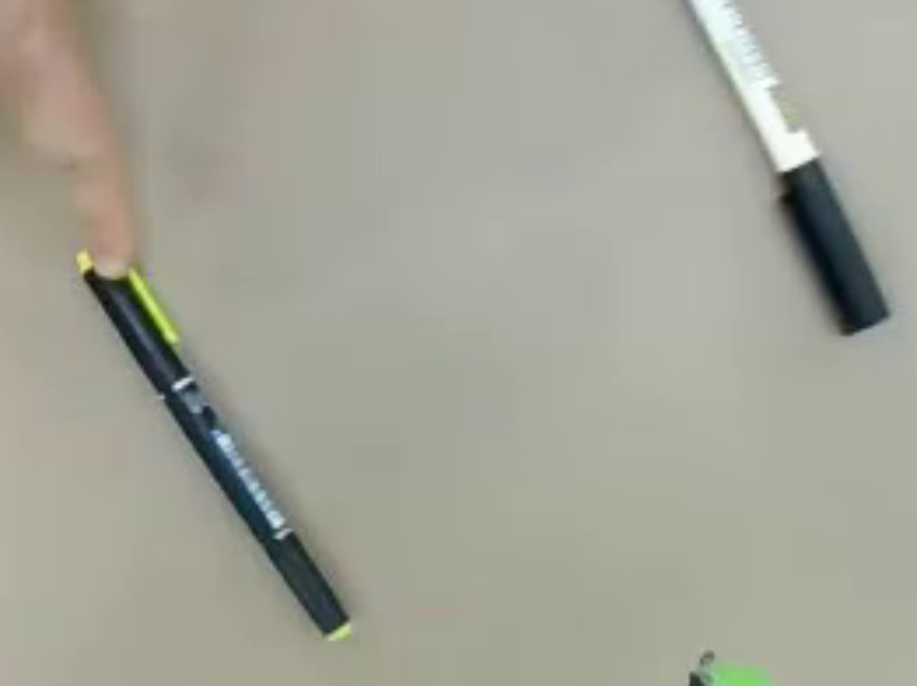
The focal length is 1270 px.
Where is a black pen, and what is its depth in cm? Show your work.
Position in the image: (127, 299)
Edges: (114, 278), (338, 637)
Size in pixels = sqrt((338 - 114)^2 + (637 - 278)^2) = 423 px
Actual size ≈ 12.1 cm
Distance = focal length * actual size / size in pixels = 1270 * 12.1 / 423 = 36.3 cm
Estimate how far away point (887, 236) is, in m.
0.337
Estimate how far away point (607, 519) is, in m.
0.351
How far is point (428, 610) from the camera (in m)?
0.358
